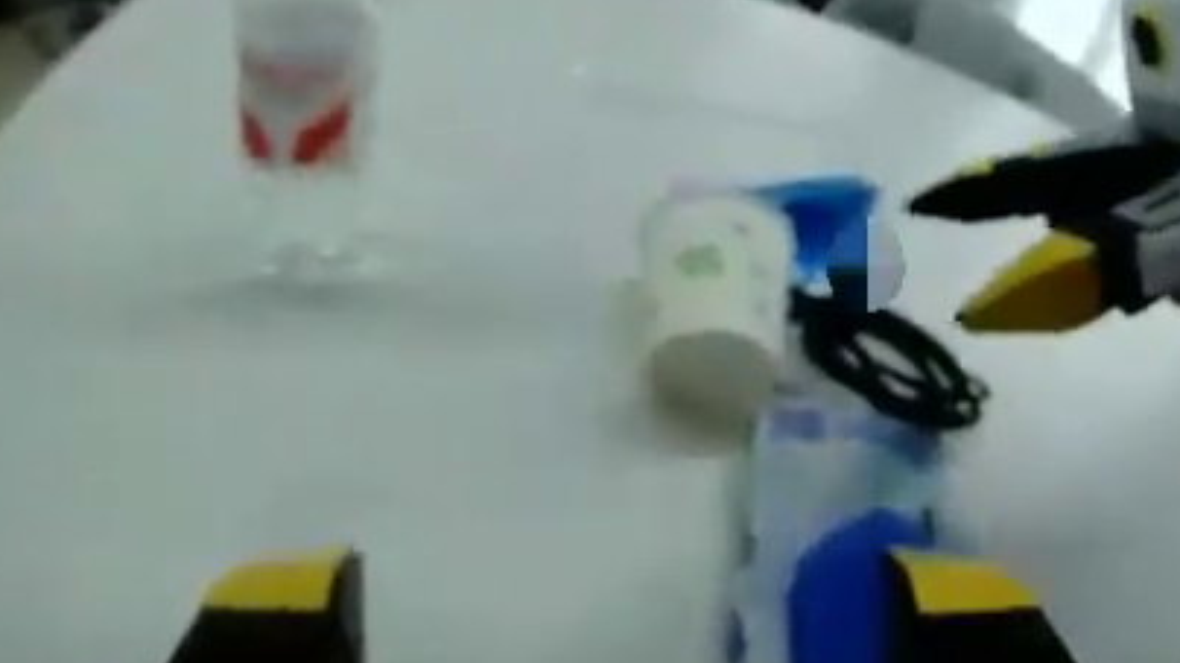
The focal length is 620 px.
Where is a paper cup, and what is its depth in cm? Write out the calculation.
Location: (719, 249)
Endpoints: (718, 194), (718, 419)
Size in the image = 419 − 194 = 225 px
Physical size ≈ 9.8 cm
Distance from the camera = focal length × physical size ÷ size in the image = 620 × 9.8 ÷ 225 = 27.0 cm
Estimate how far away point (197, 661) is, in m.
0.061
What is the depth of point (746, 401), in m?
0.246
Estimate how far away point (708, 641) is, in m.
0.185
